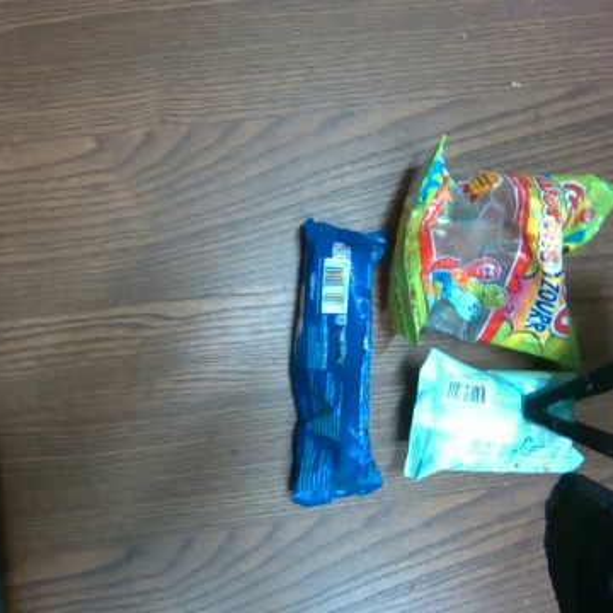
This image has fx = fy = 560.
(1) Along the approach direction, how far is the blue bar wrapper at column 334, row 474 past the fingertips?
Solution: About 20.1 centimetres.
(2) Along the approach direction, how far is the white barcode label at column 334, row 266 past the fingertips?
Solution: About 26.7 centimetres.
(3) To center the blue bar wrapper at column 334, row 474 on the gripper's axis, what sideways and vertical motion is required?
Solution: 5.6 centimetres to the right / 18.0 centimetres down.
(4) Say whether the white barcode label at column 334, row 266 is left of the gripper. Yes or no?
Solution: No.
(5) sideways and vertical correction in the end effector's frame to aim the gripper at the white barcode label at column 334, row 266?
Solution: 5.7 centimetres to the right / 6.3 centimetres down.
